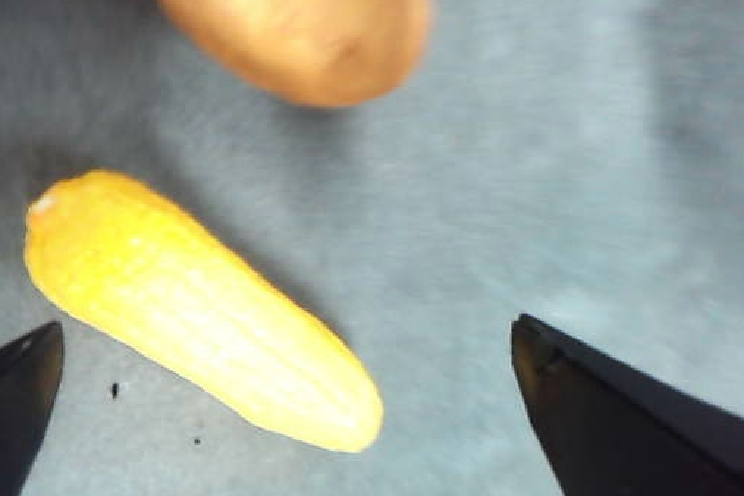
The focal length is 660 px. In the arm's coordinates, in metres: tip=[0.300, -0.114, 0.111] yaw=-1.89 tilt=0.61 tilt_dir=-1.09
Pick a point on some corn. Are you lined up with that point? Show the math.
Corn: pixel (198, 308)
Where the gripper would land if lowered vertically: (197, 315)
Error right in the image ~ 0.001 m
Error up in the image ~ 0.001 m
Image right, in the arm's axes = (cos(yaw), sin(yaw)) = (cos(-1.89), sin(-1.89)) = (-0.314, -0.949)
Image up, in the arm's axes = (-sin(yaw), cos(yaw)) = (0.949, -0.314)
Move = error right * image right + error up * image up = 0.001 * (-0.314, -0.949) + 0.001 * (0.949, -0.314) = (0.001, -0.001) m
Goal = tip + move = (0.300, -0.114) + (0.001, -0.001) = (0.301, -0.115) m
Length of the move = sqrt(0.001**2 + (-0.001)**2) = 0.001 m
Lined up (within 0.02 m)? 0.001 < 0.02, so yes
